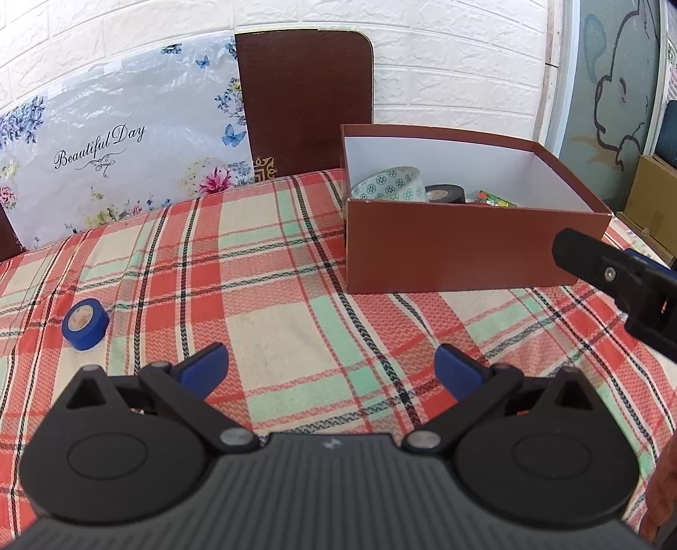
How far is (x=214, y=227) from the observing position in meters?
0.36

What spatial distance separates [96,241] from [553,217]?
1.778 ft

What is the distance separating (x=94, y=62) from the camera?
269 mm

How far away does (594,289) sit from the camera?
28.6cm

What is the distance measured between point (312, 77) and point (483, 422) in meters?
0.47

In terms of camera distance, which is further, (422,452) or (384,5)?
(384,5)

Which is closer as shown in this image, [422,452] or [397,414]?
[422,452]

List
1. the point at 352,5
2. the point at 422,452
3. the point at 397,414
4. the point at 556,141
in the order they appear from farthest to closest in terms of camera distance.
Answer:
1. the point at 556,141
2. the point at 352,5
3. the point at 397,414
4. the point at 422,452

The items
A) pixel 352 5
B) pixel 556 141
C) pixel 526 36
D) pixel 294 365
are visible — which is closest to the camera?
pixel 294 365

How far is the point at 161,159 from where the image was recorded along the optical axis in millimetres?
389

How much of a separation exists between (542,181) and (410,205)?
26.2cm

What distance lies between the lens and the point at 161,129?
0.36m

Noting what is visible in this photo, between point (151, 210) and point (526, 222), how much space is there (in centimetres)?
49.6

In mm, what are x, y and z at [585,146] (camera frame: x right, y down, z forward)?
(738, -376, 670)

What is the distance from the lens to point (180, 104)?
1.158ft

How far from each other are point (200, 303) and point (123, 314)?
8.6cm

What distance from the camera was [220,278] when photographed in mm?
301

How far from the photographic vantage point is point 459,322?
263 millimetres

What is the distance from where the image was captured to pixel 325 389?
21.8 cm

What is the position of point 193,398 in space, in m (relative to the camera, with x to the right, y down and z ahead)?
(-0.037, 0.032, 0.072)

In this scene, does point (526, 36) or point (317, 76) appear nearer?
point (317, 76)

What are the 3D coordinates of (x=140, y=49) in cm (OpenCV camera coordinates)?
(-27.3, -31.5, 29.0)

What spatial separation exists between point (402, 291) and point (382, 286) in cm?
2.1
